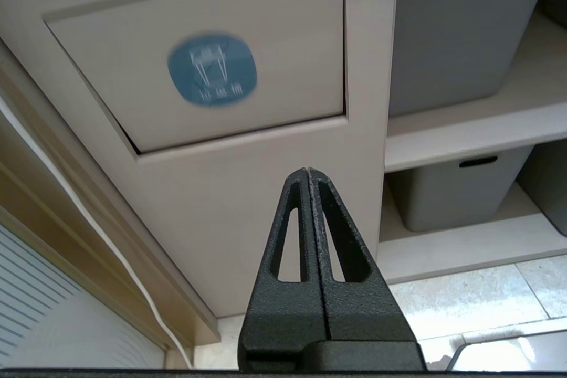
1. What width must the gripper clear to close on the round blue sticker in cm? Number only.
9.8
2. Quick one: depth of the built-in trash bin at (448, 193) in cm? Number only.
80.2
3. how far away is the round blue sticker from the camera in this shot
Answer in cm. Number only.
39.5
